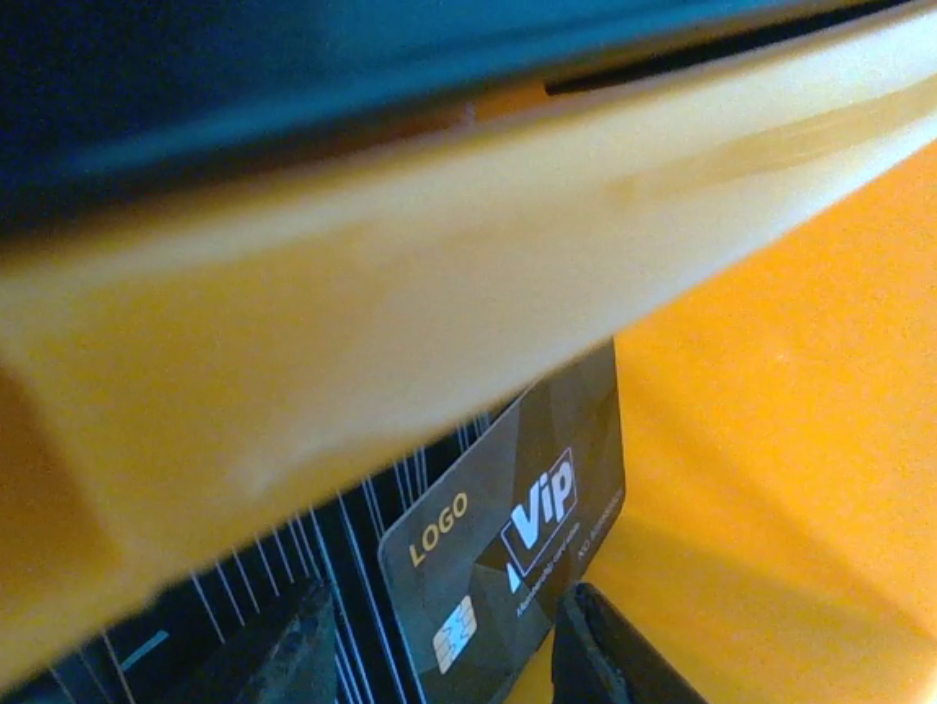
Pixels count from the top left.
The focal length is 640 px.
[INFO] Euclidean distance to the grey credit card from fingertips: 0.9 inches
